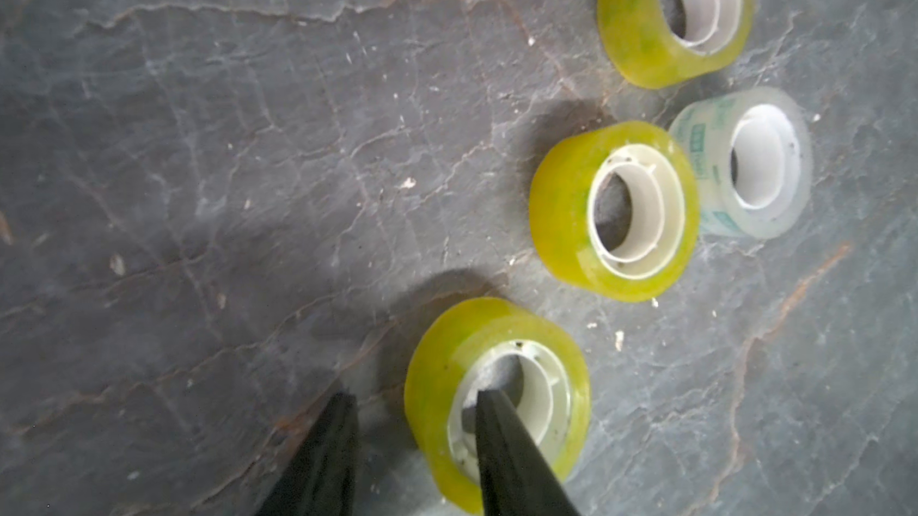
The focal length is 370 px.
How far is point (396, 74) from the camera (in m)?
0.101
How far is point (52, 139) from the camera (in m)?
0.078
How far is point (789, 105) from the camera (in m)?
0.122
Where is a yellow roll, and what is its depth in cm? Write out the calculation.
Location: (632, 151)
Edges: (592, 132), (639, 300)
Span in the image = √((639 − 592)² + (300 − 132)²) = 174 px
Physical span ≈ 4.7 cm
Depth = focal length × physical span / span in the image = 370 × 4.7 / 174 = 10.0 cm
